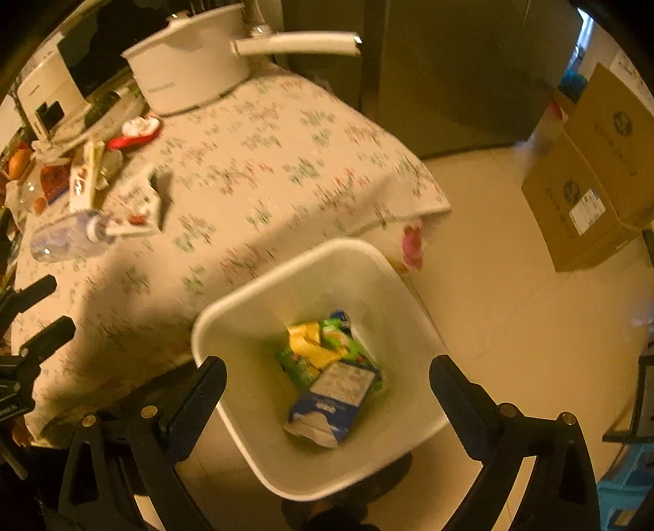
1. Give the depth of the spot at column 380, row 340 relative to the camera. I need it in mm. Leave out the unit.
387
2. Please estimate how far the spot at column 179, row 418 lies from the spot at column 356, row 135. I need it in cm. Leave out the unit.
31.0
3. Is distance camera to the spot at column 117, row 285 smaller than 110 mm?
no
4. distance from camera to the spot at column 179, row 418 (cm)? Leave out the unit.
6.3
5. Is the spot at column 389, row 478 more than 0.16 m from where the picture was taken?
yes
